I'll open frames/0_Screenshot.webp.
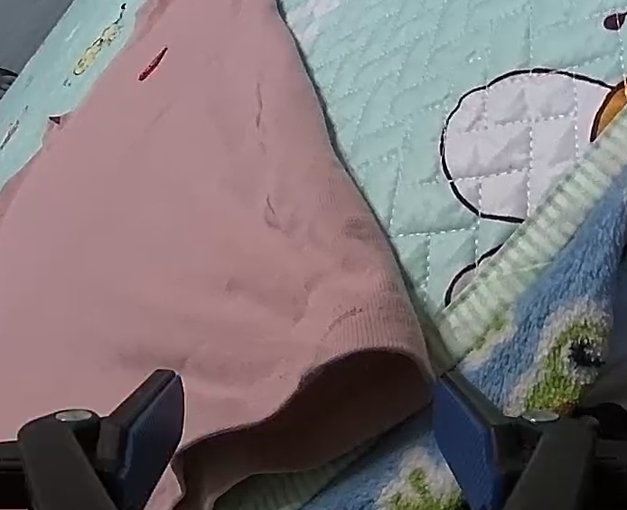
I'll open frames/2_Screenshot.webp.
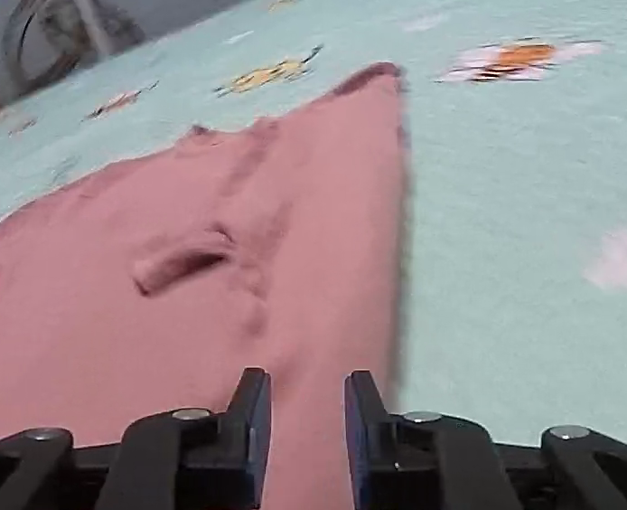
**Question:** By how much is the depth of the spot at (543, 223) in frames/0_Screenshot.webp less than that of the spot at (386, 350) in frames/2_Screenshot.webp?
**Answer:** 8.9 cm

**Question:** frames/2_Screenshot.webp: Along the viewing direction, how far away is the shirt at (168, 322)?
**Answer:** 35.4 cm

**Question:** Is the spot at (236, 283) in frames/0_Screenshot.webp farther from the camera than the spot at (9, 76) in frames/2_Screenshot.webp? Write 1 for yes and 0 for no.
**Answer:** 0

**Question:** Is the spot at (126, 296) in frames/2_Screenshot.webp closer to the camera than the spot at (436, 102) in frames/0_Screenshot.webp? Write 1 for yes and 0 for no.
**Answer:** 0

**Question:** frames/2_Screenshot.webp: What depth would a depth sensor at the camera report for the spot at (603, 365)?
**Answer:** 21.7 cm

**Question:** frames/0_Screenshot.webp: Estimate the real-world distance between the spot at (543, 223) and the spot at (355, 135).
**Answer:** 9.8 cm

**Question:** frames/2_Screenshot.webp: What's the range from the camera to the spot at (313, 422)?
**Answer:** 23.1 cm

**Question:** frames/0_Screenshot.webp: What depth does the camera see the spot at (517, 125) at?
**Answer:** 19.4 cm

